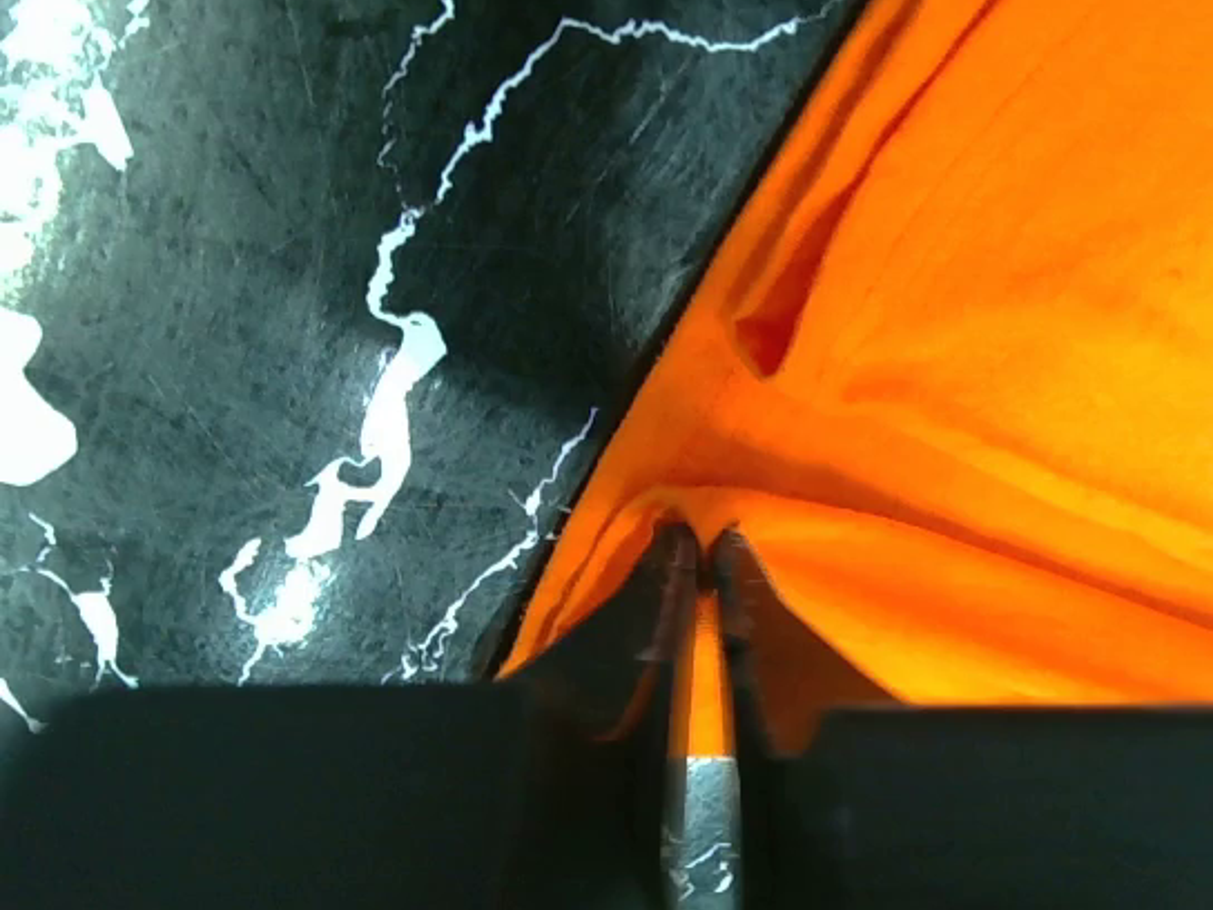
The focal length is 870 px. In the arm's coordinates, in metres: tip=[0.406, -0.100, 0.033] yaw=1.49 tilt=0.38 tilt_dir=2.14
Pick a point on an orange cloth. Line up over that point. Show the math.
Orange cloth: pixel (1042, 366)
Spot straight below the gripper: (676, 482)
Error right in the image ≈ 0.076 m
Error up in the image ≈ 0.014 m
Image right, in the arm's axes = (cos(yaw), sin(yaw)) = (cos(1.49), sin(1.49)) = (0.081, 0.997)
Image up, in the arm's axes = (-sin(yaw), cos(yaw)) = (-0.997, 0.081)
Move = error right × image right + error up × image up = 0.076 × (0.081, 0.997) + 0.014 × (-0.997, 0.081) = (-0.008, 0.077) m
Target = tip + move = (0.406, -0.100) + (-0.008, 0.077) = (0.398, -0.023) m
Distance to move = √((-0.008)² + 0.077²) = 0.077 m
Already lined up (within 0.02 m)? 0.077 ≥ 0.02, so no
